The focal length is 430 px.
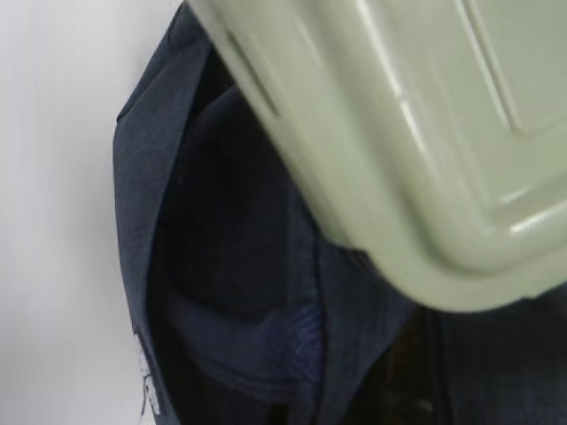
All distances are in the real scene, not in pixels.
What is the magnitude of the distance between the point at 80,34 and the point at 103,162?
0.331 ft

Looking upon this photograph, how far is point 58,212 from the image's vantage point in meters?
0.311

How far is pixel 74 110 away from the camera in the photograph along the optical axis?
32.0cm

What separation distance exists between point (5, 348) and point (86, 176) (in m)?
0.128

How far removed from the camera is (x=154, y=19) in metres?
0.332

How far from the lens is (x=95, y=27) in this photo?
331mm

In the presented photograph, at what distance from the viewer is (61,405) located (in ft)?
0.963

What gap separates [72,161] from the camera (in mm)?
315

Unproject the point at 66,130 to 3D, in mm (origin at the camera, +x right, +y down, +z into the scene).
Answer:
(-160, -51, 318)

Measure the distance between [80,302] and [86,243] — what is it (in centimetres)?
4.0

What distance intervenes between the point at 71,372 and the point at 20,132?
0.173 m

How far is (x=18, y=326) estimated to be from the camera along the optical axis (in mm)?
299

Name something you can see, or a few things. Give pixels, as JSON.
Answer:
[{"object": "lunch box", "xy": [425, 133]}, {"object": "lunch bag", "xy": [240, 266]}]

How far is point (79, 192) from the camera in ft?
1.027

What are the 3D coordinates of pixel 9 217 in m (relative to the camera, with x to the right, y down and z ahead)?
(-0.195, 0.012, 0.309)
